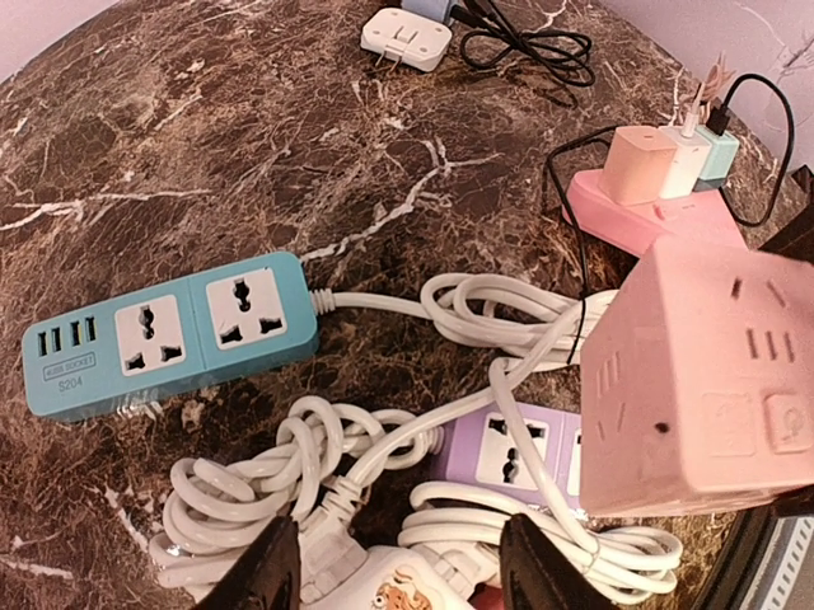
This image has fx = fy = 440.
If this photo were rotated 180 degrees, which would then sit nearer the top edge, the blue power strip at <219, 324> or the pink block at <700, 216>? the blue power strip
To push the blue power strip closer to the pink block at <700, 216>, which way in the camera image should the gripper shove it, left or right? right
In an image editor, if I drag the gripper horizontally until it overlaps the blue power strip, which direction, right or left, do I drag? left
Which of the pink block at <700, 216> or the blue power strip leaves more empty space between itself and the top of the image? the blue power strip
